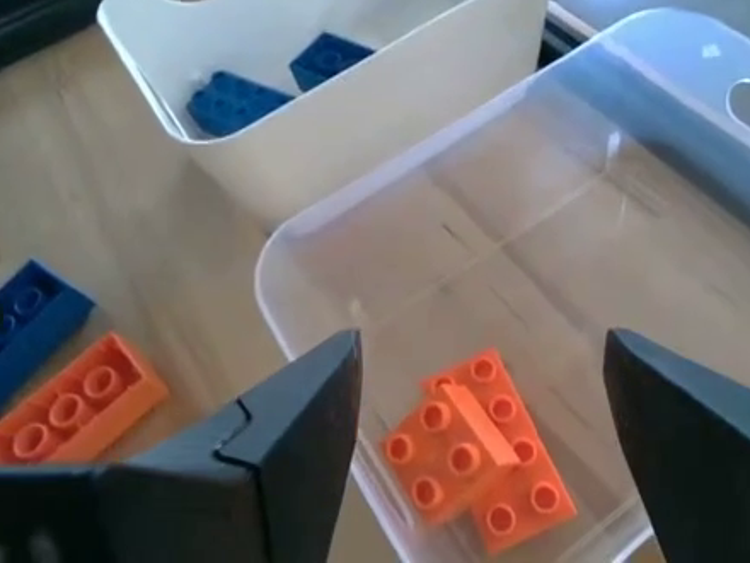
What's the range from the camera to the small orange block at pixel (63, 425)? [centimeters]
=> 22.1
left or right of the jaws: the orange brick at pixel (525, 504)
=> right
how far till the fingertips are even with the orange brick at pixel (525, 504)
[centimeters]
=> 5.0
Need the left-right offset of the small orange block at pixel (63, 425) wrt the fingertips. [centimeters] Positive means left.
=> 16.2
What's the vertical misalignment between the gripper heading and the small orange block at pixel (63, 425), seen in the wrist cam? [centimeters] Count down as positive.
=> 8.6
In the hand cam, gripper up or down to aim squarely at the orange brick at pixel (525, 504)?
=> down
